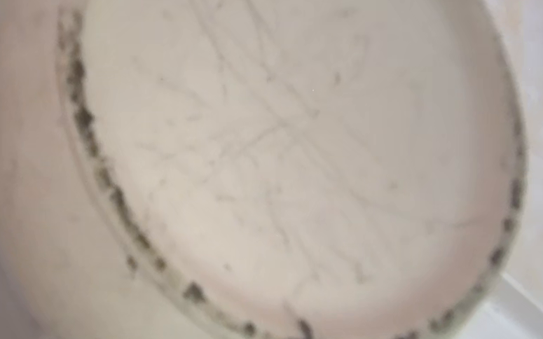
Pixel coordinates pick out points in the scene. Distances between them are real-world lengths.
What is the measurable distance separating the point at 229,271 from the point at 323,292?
0.01 m

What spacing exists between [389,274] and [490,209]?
0.059ft

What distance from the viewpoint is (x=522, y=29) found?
27.0cm

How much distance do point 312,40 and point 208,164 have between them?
0.072 ft

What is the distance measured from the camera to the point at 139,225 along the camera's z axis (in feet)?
0.17

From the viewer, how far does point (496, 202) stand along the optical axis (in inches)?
2.88

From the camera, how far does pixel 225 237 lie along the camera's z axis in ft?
0.18

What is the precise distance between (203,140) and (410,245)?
3.0 cm

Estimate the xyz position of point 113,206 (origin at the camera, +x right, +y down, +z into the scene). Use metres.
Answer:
(-0.018, 0.004, 0.050)

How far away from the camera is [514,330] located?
0.21 m

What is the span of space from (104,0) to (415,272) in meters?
0.05

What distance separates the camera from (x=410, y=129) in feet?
0.23

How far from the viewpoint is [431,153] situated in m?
0.07

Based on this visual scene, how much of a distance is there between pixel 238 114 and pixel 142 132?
12 millimetres

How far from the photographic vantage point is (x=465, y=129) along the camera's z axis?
0.07 m

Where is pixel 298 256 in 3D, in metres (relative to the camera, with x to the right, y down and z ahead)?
(0.003, 0.010, 0.059)

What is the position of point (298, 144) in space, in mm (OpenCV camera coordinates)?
(3, -3, 62)

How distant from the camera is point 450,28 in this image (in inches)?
3.05
